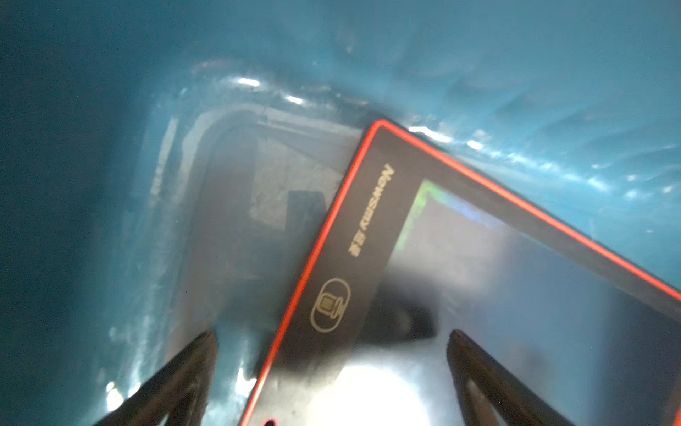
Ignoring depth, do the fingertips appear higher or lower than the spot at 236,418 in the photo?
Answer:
The fingertips are higher in the photo.
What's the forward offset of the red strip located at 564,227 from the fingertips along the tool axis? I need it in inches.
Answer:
Still 1.8 inches.
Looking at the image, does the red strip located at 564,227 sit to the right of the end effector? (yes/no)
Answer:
Yes
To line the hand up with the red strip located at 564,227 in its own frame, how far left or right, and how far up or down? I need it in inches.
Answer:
It's 4.8 inches right and 0.9 inches up in the gripper's frame.
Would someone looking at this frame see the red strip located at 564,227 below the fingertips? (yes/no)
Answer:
No.
